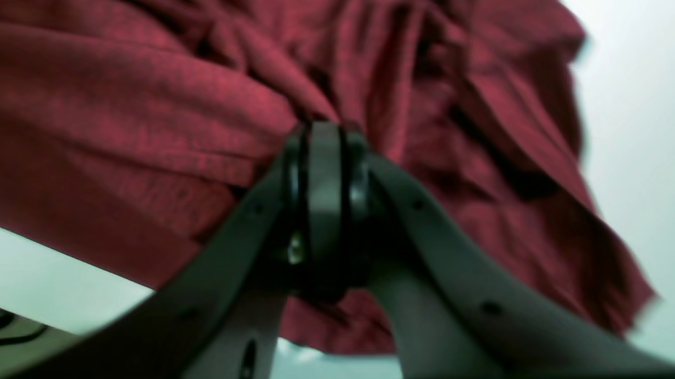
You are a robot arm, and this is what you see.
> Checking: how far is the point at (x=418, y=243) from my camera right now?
0.073 meters
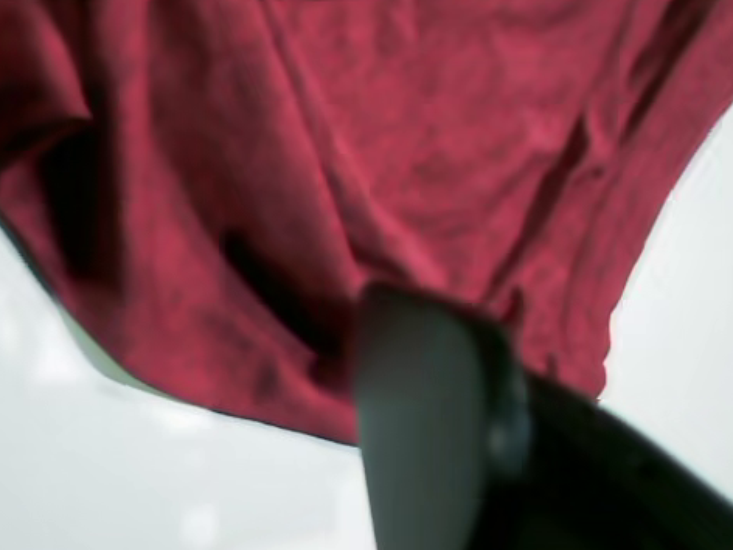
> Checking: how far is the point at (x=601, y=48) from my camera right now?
0.274 meters
